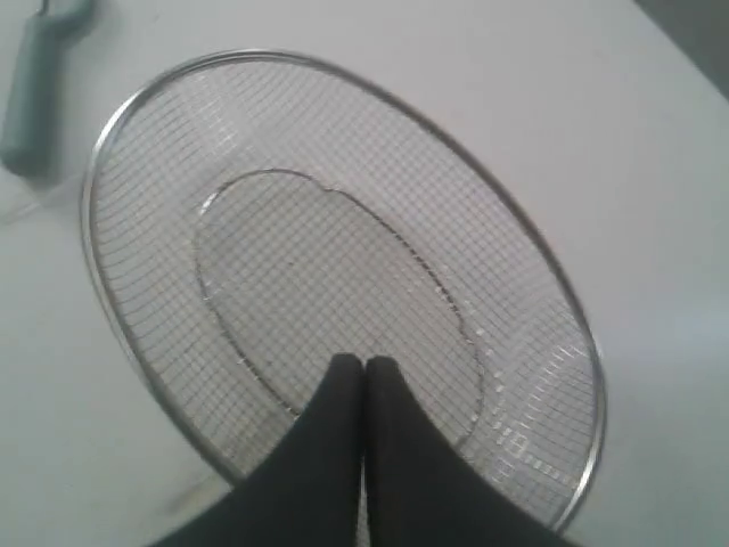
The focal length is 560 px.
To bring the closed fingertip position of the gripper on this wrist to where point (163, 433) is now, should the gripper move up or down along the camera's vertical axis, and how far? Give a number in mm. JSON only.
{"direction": "down", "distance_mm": 69}

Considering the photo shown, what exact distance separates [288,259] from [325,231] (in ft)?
0.099

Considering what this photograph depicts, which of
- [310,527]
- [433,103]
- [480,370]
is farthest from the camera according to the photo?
[433,103]

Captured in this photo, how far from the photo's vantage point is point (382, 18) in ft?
1.382

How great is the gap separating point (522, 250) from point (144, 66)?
0.268 meters

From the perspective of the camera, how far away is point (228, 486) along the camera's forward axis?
0.313 m

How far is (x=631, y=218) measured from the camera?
438mm

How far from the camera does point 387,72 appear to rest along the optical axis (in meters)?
0.410

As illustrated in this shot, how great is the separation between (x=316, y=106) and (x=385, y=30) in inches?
4.31

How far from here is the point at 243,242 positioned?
0.345 m

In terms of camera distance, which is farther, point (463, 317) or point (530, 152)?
point (530, 152)

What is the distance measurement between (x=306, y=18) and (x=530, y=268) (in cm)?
23.4

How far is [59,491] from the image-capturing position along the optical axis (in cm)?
29.1

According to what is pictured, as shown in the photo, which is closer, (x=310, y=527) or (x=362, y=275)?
(x=310, y=527)

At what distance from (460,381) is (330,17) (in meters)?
0.271

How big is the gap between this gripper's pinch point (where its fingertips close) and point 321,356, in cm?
22.6

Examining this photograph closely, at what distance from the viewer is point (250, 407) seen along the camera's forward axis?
12.82 inches

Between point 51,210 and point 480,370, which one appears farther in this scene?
point 480,370

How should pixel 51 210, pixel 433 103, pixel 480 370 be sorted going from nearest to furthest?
pixel 51 210 → pixel 480 370 → pixel 433 103

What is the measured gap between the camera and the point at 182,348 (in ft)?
1.044

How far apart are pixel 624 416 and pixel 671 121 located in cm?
25.2

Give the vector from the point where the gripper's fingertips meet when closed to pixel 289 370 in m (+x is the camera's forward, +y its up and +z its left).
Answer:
(0.215, -0.041, 0.044)

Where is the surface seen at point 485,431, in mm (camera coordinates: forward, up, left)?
(357, -115, -77)

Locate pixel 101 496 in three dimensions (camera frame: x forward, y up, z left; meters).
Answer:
(0.296, -0.129, 0.137)

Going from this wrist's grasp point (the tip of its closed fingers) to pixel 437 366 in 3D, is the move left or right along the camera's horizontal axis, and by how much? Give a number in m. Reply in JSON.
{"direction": "right", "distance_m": 0.048}

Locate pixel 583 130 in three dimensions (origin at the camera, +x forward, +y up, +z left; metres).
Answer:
(0.448, 0.094, -0.174)

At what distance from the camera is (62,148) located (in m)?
0.335
